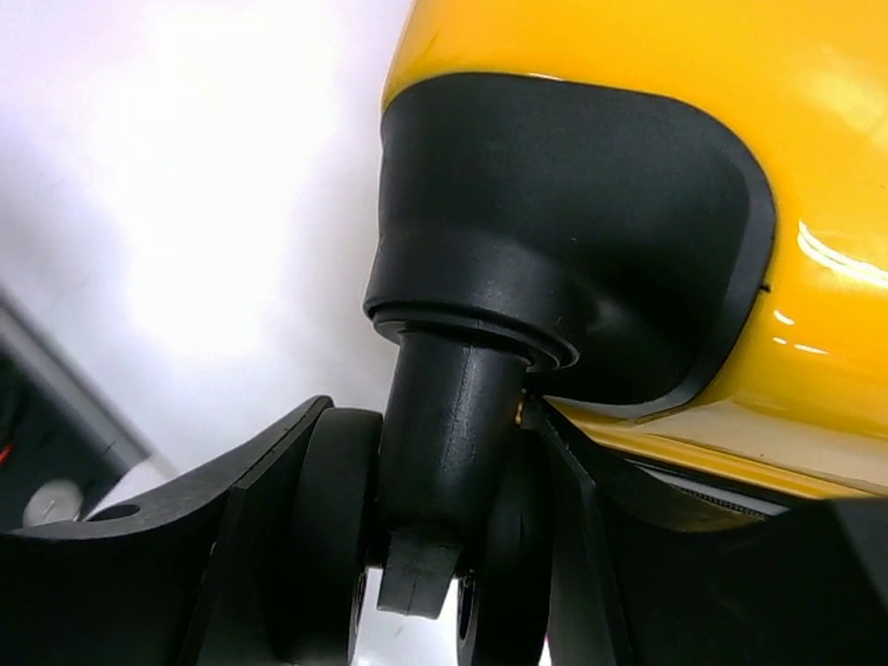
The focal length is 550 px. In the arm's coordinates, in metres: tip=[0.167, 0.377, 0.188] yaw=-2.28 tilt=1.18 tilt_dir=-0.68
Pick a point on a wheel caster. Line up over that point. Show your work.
Wheel caster: pixel (458, 459)
Going straight down, the gripper lands at: (427, 407)
Error right in the image ≈ 0.011 m
Error up in the image ≈ -0.019 m
Image right, in the arm's axes = (cos(yaw), sin(yaw)) = (cos(-2.28), sin(-2.28)) = (-0.651, -0.759)
Image up, in the arm's axes = (-sin(yaw), cos(yaw)) = (0.759, -0.651)
Move = error right × image right + error up × image up = 0.011 × (-0.651, -0.759) + (-0.019) × (0.759, -0.651) = (-0.022, 0.004) m
Goal = tip + move = (0.167, 0.377) + (-0.022, 0.004) = (0.145, 0.381) m
Length of the move = √((-0.022)² + 0.004²) = 0.022 m
Lined up already (within 0.02 m)? 0.022 ≥ 0.02, so no
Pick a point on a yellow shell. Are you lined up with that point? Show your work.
Yellow shell: pixel (625, 83)
Going straight down, the gripper lands at: (427, 407)
Error right in the image ≈ 0.043 m
Error up in the image ≈ 0.046 m
Image right, in the arm's axes = (cos(yaw), sin(yaw)) = (cos(-2.28), sin(-2.28)) = (-0.651, -0.759)
Image up, in the arm's axes = (-sin(yaw), cos(yaw)) = (0.759, -0.651)
Move = error right × image right + error up × image up = 0.043 × (-0.651, -0.759) + 0.046 × (0.759, -0.651) = (0.007, -0.063) m
Goal = tip + move = (0.167, 0.377) + (0.007, -0.063) = (0.174, 0.314) m
Length of the move = √(0.007² + (-0.063)²) = 0.063 m
Lined up (within 0.02 m)? 0.063 ≥ 0.02, so no
